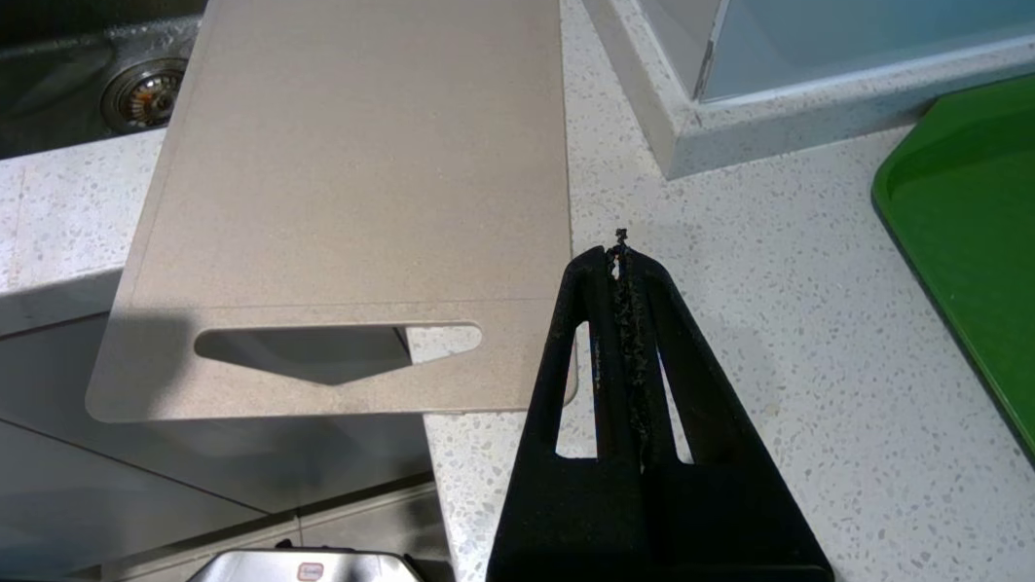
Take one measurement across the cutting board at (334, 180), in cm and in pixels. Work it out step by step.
Real size ≈ 24.7 cm
Opposite edges: (152, 180), (568, 180)
Size in pixels = 568 - 152 = 416 px
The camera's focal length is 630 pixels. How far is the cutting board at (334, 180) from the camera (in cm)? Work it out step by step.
Depth = focal length × real size / size in pixels = 630 × 24.7 / 416 = 37.4 cm
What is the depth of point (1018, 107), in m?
0.38
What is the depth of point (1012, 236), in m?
0.37
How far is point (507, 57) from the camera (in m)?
0.42
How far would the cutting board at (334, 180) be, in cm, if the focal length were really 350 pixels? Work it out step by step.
Depth = focal length × real size / size in pixels = 350 × 24.7 / 416 = 20.8 cm
